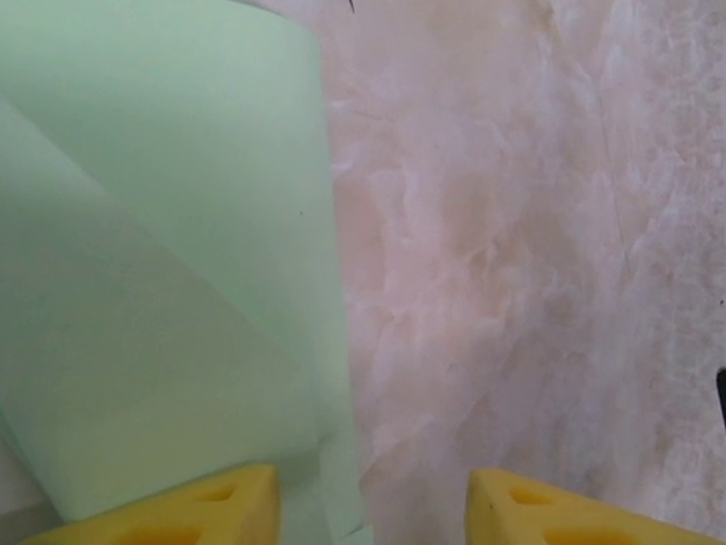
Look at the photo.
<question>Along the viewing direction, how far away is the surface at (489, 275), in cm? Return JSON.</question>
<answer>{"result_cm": 15.8}</answer>
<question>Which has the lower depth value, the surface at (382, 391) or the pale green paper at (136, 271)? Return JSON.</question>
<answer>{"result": "pale green paper at (136, 271)"}</answer>
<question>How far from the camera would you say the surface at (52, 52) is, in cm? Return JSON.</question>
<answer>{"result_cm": 7.4}</answer>
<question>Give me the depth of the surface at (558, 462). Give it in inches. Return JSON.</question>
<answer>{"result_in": 7.5}</answer>
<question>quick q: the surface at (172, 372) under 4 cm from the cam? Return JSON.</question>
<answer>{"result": false}</answer>
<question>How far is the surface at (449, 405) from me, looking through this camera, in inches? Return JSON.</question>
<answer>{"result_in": 5.7}</answer>
